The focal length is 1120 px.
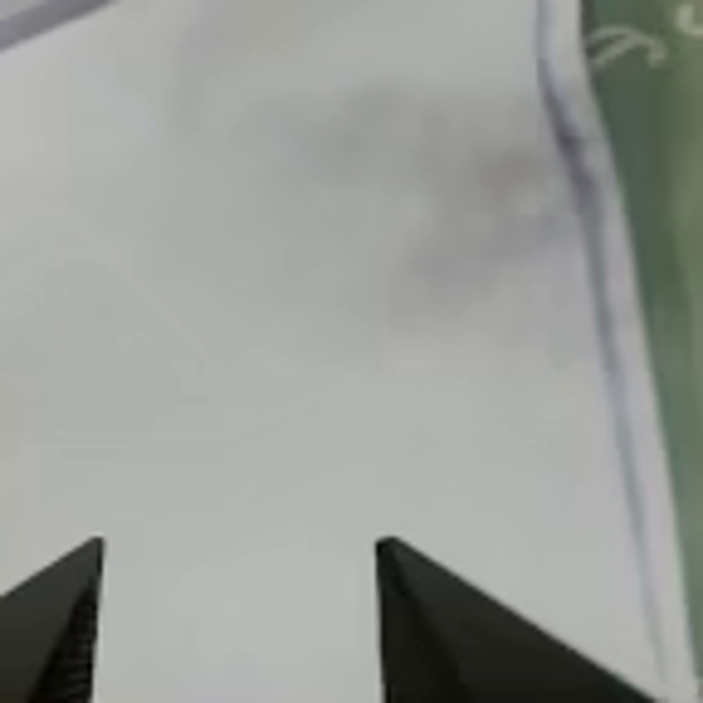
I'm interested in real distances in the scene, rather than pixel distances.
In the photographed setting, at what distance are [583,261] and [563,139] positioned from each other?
0.023m

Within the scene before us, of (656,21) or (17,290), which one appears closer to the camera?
(656,21)

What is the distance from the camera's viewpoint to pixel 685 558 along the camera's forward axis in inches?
8.65

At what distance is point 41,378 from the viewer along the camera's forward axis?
305 millimetres

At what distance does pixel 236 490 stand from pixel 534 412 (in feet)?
0.276

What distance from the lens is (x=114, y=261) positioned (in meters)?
0.280

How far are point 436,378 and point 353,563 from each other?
0.053 m

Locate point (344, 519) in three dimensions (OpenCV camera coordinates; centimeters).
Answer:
(-0.2, 3.9, 26.2)

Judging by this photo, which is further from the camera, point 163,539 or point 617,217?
point 163,539

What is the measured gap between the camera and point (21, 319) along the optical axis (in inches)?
11.96

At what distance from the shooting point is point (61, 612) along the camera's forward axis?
0.511 ft

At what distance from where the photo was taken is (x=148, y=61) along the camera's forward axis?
0.843ft

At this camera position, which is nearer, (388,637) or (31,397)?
(388,637)

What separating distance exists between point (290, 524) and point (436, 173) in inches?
3.74

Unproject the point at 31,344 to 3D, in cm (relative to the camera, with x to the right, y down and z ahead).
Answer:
(-8.9, -0.2, 30.4)

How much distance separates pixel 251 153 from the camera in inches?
9.77

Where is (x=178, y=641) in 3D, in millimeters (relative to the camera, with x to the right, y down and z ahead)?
(-47, 79, 301)

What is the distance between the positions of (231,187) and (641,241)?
0.093m

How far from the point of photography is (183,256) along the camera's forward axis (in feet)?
0.875

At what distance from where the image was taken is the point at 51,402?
30.4 cm

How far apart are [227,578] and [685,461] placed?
12.3 cm
